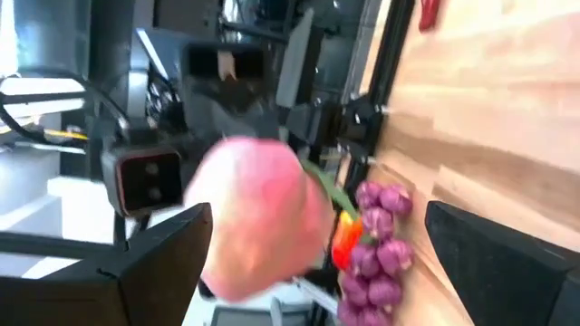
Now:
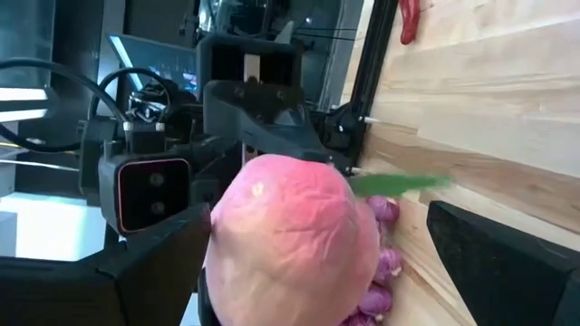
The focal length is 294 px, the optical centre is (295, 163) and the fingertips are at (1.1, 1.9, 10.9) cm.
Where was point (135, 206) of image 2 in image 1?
[134, 192]
